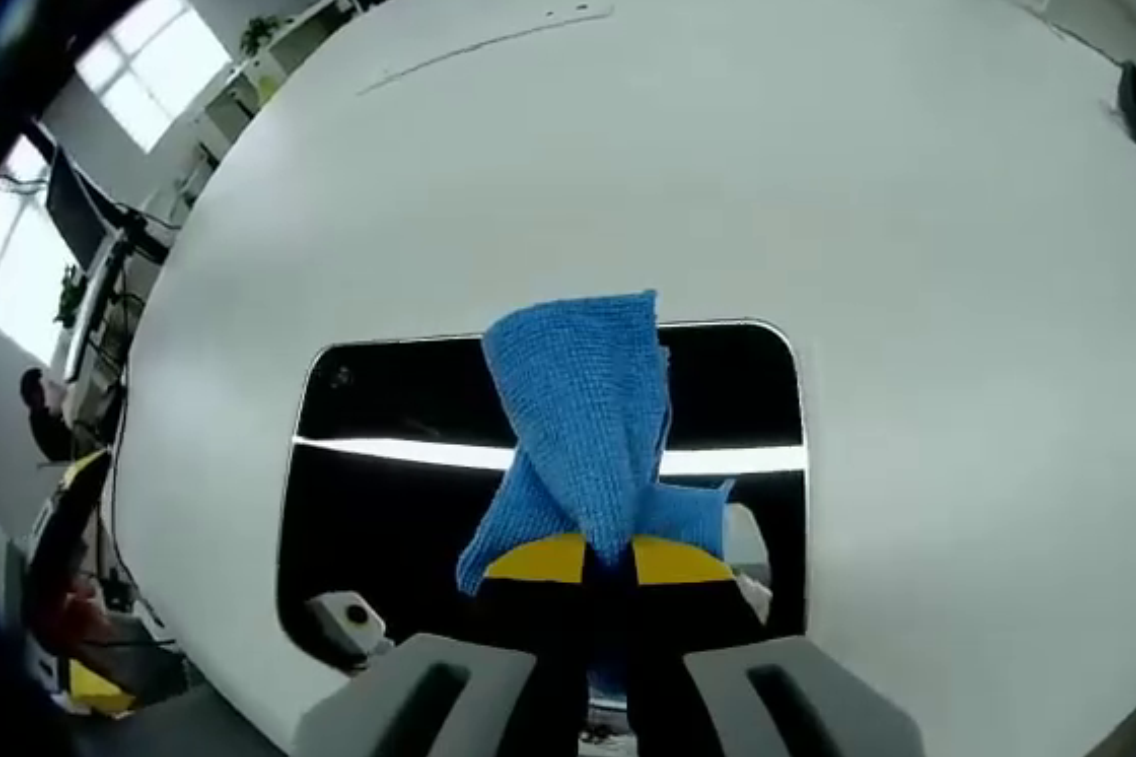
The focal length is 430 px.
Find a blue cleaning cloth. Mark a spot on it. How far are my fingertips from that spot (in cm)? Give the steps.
Where the fingertips would meet: at (619, 520), depth ≈ 12.8 cm
Blue cleaning cloth: at (577, 368), depth ≈ 11.2 cm
Ahead = object depth − fingertip depth = 11.2 − 12.8 = -1.6 cm
Right of the fingertips ≈ -1.3 cm
Down from the fingertips ≈ -5.0 cm
Total distance = √(ahead² + right² + down²) = √((-1.6)² + (-1.3)² + (-5.0)²) = 5.4 cm
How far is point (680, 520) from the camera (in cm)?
10.7
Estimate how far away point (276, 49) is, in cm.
236.9
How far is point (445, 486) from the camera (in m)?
0.151
